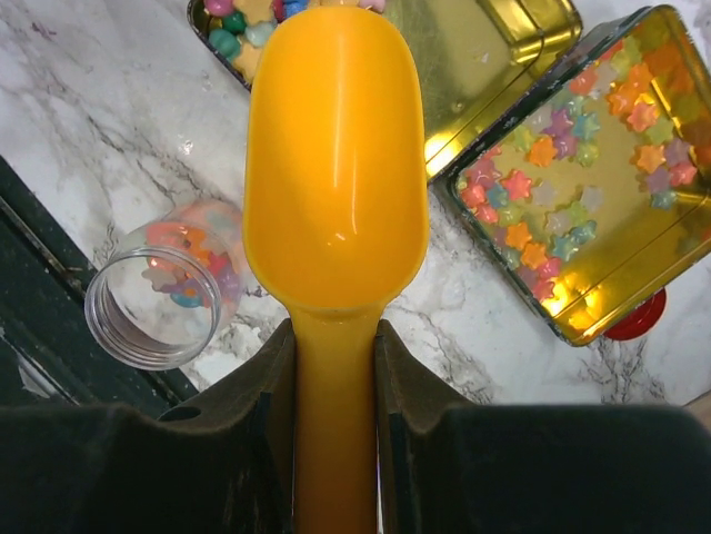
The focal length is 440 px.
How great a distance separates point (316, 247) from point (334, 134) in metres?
0.032

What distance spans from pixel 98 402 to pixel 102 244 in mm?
138

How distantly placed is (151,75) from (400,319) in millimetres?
256

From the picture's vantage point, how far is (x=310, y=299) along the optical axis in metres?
0.117

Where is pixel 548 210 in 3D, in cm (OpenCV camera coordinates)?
(14.7, -4.6, 33.7)

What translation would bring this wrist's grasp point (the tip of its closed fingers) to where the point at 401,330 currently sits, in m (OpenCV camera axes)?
(0.042, 0.032, 0.219)

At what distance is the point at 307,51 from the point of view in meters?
0.127

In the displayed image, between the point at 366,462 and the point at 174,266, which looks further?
the point at 174,266

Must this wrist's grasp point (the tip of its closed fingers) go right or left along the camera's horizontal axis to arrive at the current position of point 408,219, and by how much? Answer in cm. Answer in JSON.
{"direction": "right", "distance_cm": 2.0}

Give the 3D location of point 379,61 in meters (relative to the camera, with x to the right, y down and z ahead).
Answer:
(0.006, -0.062, 0.128)

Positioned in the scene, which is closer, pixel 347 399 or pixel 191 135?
pixel 347 399

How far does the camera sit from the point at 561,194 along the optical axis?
1.098 ft

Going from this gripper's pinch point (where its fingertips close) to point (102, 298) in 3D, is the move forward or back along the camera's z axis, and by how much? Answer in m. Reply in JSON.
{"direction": "forward", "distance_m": 0.057}

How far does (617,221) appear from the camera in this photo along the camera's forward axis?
1.140 ft

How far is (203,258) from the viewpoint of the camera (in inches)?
9.57

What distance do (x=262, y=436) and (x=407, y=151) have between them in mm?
88

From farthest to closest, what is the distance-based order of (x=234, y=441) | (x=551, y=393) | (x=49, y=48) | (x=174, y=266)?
(x=551, y=393)
(x=49, y=48)
(x=174, y=266)
(x=234, y=441)

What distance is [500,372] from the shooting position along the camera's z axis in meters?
0.391

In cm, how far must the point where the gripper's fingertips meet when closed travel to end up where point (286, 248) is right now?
4.1

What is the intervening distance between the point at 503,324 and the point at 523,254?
0.220 feet

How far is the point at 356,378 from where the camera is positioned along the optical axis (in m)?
0.117

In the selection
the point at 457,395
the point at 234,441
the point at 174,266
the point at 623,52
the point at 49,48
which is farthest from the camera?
the point at 623,52

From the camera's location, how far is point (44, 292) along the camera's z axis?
0.329 metres

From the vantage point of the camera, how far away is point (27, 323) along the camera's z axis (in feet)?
1.099

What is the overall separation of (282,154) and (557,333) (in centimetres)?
27.9

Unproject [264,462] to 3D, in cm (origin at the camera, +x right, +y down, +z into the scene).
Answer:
(-1.7, 3.5, 7.9)
